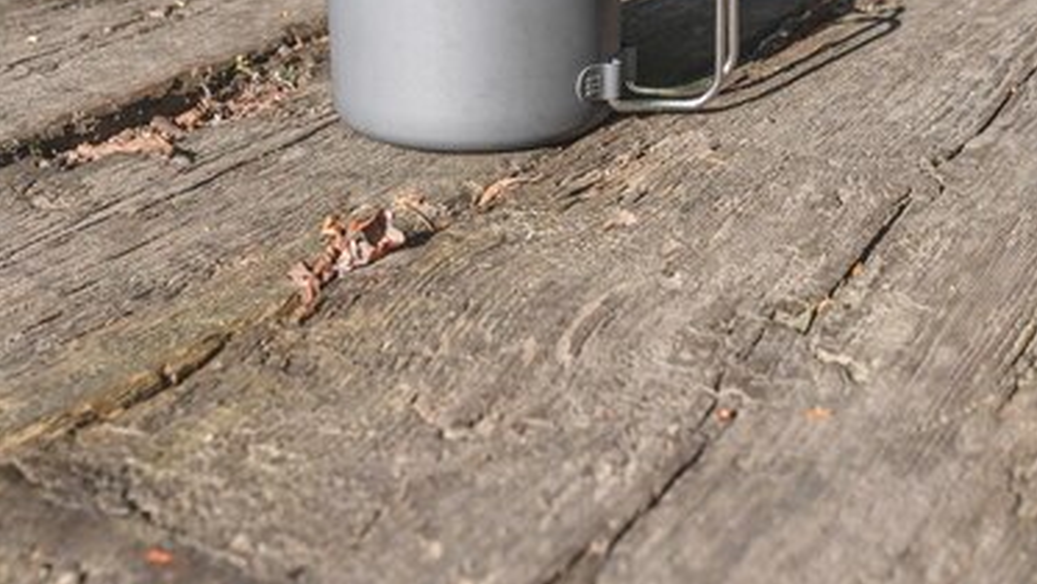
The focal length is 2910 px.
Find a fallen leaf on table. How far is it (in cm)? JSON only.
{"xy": [129, 143], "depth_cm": 79.2}
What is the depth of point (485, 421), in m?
0.629
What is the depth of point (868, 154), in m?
0.773
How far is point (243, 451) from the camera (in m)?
0.619
